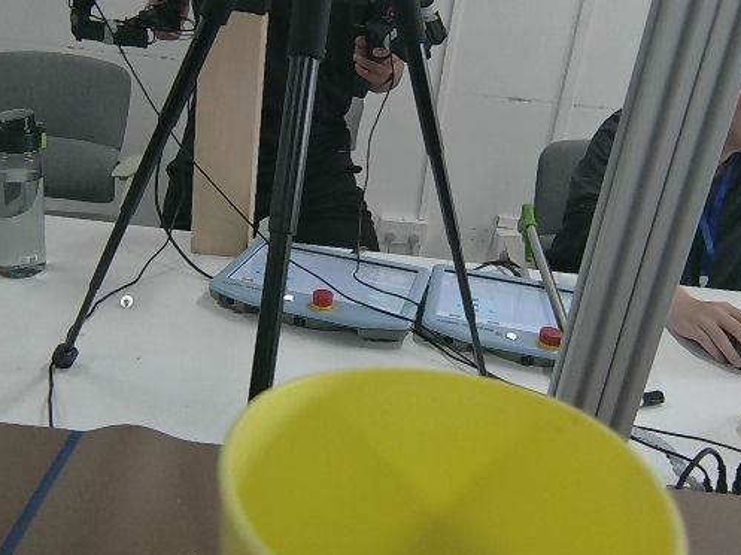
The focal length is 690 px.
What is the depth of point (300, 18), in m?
0.433
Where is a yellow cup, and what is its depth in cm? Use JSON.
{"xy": [367, 469], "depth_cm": 14.7}
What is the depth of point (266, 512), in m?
0.128
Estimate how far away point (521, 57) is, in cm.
238.2
